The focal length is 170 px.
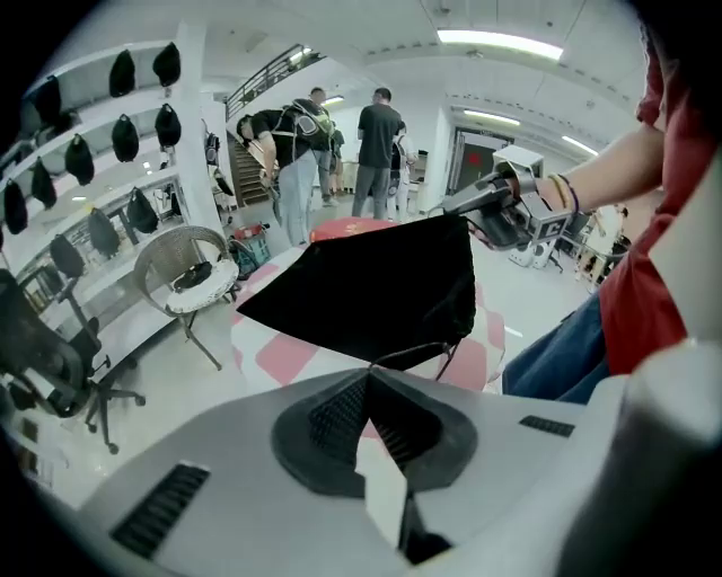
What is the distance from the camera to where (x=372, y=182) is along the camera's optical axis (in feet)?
5.889

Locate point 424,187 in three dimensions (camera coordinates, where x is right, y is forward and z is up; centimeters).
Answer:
(126.4, 319.9, 208.2)

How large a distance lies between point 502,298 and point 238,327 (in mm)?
2040

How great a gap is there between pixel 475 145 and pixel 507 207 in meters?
7.621

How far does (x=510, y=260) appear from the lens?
2.033 m

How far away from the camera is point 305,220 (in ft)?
4.524

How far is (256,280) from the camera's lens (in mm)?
313

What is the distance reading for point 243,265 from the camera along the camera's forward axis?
1411 millimetres

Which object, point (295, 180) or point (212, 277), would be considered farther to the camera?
point (295, 180)

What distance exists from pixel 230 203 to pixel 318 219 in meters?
1.987

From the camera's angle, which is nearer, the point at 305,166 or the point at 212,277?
the point at 212,277

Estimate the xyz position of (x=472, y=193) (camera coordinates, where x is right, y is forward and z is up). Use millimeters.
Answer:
(158, 208, 137)

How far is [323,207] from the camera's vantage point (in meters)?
2.535

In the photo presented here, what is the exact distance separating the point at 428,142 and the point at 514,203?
3847 mm

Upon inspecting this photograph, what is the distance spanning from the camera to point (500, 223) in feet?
0.712

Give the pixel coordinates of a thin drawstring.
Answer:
(432, 344)

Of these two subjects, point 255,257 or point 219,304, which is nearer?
point 219,304

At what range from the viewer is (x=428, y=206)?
3653 mm
